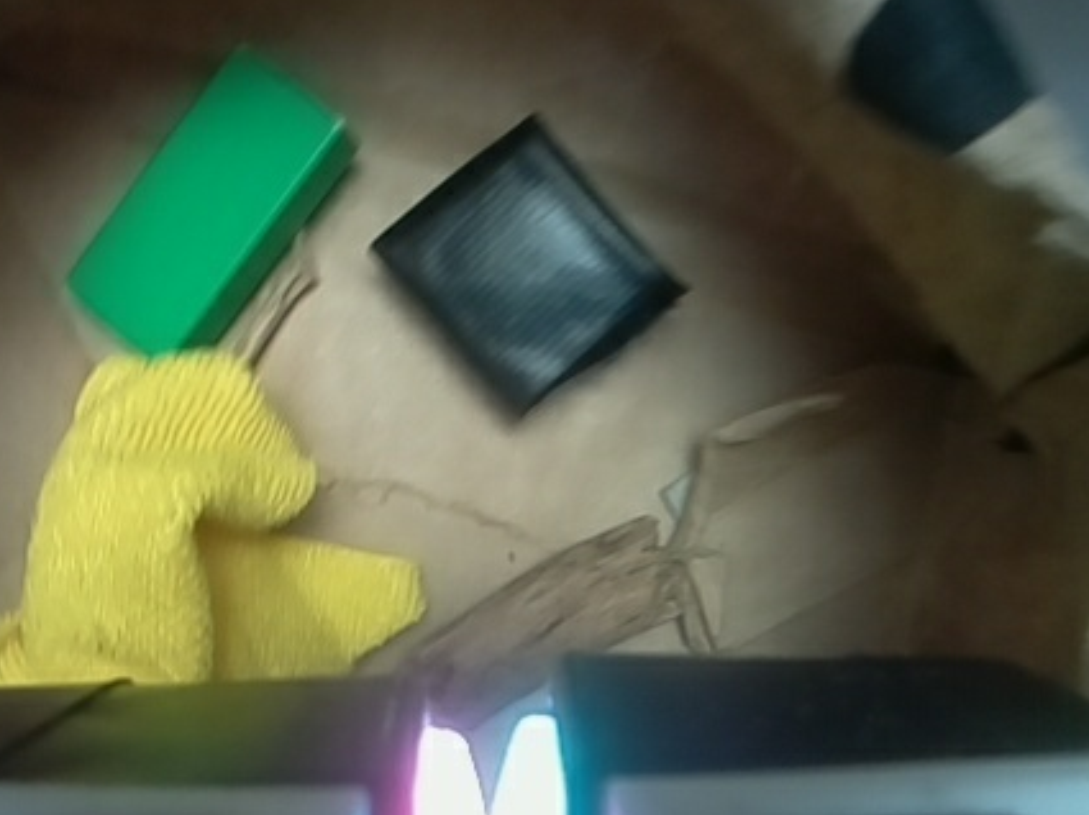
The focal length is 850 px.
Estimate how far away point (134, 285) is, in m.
0.170
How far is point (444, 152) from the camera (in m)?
0.179
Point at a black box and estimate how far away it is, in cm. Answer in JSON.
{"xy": [529, 260], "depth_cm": 16.5}
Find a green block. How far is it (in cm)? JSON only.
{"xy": [208, 196], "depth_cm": 16.8}
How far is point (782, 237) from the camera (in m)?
0.180
